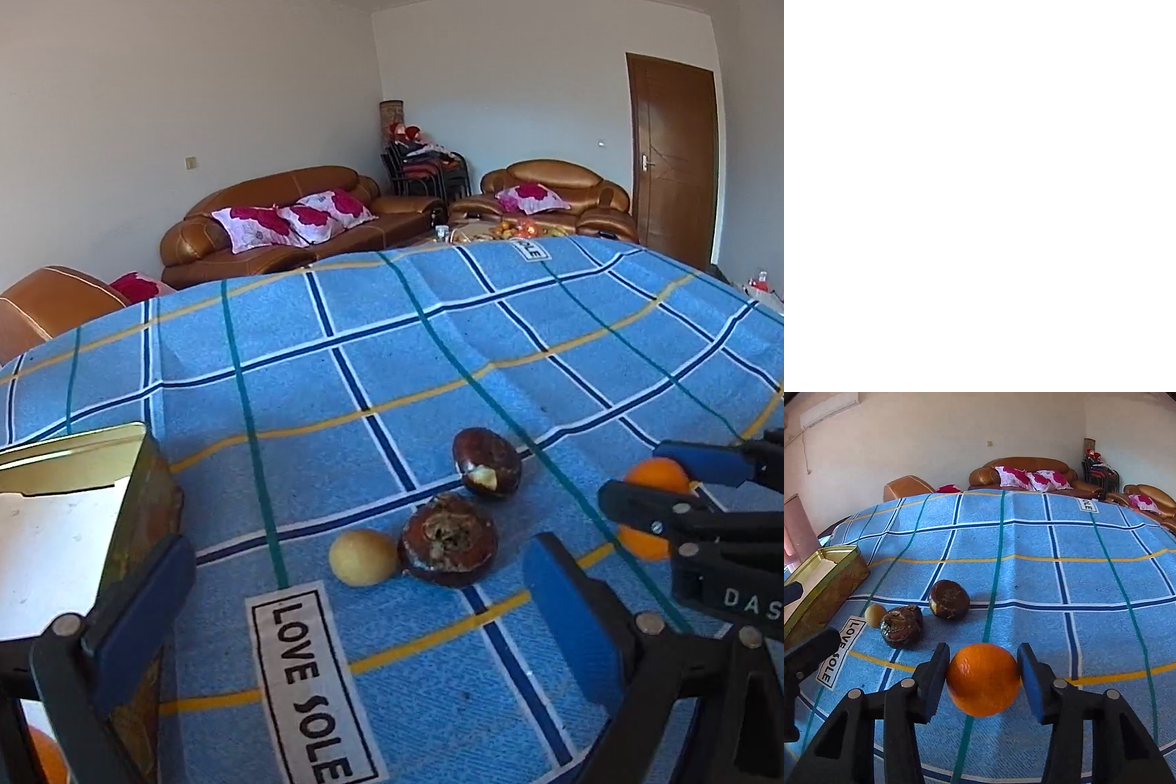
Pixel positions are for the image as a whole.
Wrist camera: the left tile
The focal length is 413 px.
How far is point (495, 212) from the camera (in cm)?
276.9
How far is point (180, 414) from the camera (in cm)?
27.9
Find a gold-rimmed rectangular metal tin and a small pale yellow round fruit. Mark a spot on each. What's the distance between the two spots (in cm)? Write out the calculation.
Gold-rimmed rectangular metal tin: at (54, 473), depth ≈ 22.4 cm
Small pale yellow round fruit: at (363, 558), depth ≈ 16.5 cm
Difference across the image ≈ 21.1 cm
Depth difference = 22.4 − 16.5 = 5.9 cm
Total distance = √(difference across the image² + depth difference²) = √(21.1² + 5.9²) = 21.9 cm
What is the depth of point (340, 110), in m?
3.058
